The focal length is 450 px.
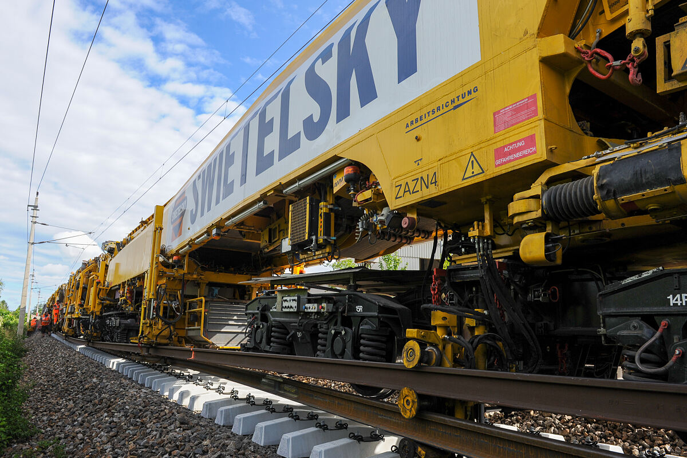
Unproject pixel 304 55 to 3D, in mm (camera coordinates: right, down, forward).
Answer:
(-527, -2331, 6047)

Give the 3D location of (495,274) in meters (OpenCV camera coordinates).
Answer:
(1.09, 0.33, 3.24)

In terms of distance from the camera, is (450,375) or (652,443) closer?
(450,375)

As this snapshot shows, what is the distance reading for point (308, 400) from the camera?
4.70 m

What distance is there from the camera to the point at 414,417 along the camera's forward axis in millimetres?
3295

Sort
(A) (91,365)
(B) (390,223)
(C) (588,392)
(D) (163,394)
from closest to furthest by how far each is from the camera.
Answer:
(C) (588,392) → (B) (390,223) → (D) (163,394) → (A) (91,365)

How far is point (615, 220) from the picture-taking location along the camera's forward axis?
2.85 meters

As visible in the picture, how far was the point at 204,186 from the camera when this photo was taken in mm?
9875

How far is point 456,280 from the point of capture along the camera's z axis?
3.72m

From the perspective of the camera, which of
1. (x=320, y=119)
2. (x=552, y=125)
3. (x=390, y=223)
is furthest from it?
(x=320, y=119)

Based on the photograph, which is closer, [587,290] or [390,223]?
[587,290]

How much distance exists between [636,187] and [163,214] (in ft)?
41.2

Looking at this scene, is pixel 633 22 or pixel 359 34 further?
pixel 359 34

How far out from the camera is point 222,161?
8.79m

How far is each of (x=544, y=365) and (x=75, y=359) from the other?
49.6 ft

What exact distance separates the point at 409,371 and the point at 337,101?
3.05 m

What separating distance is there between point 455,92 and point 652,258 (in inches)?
72.0

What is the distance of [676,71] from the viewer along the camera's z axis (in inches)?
97.8

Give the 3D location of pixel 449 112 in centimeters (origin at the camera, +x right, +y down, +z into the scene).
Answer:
(84, -92, 355)

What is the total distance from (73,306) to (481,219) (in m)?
25.3

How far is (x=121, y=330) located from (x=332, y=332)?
12079 millimetres

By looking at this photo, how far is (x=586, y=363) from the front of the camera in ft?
11.9

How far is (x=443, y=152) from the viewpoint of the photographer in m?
3.55
